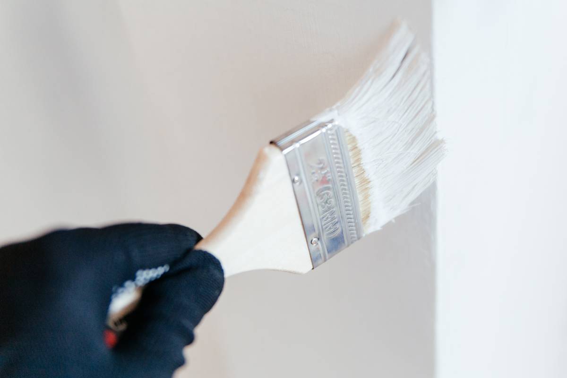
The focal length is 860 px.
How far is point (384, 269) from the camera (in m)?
0.48
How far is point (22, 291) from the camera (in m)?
0.37
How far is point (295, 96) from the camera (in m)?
0.47
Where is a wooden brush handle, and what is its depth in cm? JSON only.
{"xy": [252, 229], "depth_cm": 40.2}
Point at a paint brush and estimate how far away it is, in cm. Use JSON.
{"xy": [337, 170], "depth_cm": 40.3}
